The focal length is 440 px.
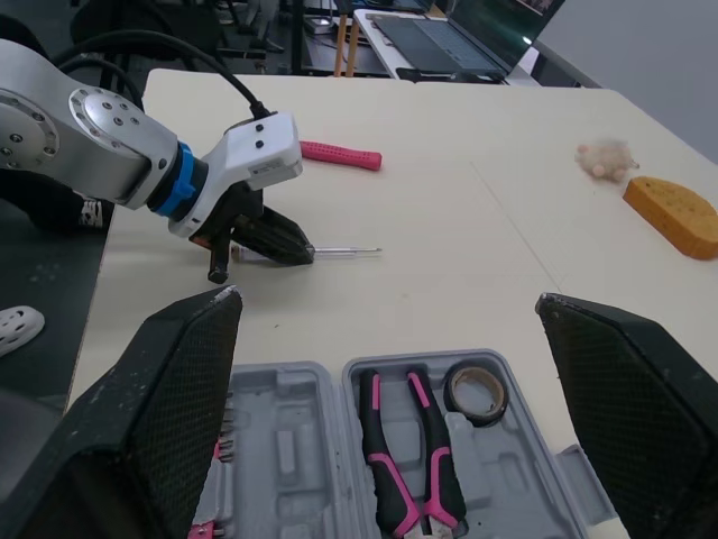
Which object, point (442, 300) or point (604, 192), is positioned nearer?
point (442, 300)

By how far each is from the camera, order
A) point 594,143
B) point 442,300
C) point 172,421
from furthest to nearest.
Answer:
point 594,143
point 442,300
point 172,421

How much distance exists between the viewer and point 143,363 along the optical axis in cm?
6.4

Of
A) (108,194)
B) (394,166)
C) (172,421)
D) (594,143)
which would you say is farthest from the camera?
(594,143)

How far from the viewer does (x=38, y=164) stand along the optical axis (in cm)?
25.1

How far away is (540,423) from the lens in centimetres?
29.6

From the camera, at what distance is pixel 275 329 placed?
32.4cm

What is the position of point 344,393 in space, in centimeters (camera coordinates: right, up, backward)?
(-0.9, -7.7, -28.0)

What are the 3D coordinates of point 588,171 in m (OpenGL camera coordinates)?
(0.300, 0.132, -0.571)

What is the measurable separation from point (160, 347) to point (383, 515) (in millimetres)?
207

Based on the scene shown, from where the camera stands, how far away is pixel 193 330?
7.3 cm

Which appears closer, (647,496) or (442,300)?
(647,496)

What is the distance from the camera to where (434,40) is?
40.34 inches

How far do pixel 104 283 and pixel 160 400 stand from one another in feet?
1.068

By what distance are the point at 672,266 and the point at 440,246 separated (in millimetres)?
255

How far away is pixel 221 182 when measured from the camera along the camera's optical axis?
0.953 ft

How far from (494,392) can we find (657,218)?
0.347 metres

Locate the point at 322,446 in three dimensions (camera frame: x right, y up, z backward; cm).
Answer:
(-2.1, -10.2, -25.6)

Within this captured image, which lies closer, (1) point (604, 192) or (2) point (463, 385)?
(2) point (463, 385)

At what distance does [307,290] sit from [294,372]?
0.089 metres

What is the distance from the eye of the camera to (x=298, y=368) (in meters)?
0.282

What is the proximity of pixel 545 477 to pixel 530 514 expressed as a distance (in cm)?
2.4

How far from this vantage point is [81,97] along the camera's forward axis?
256mm
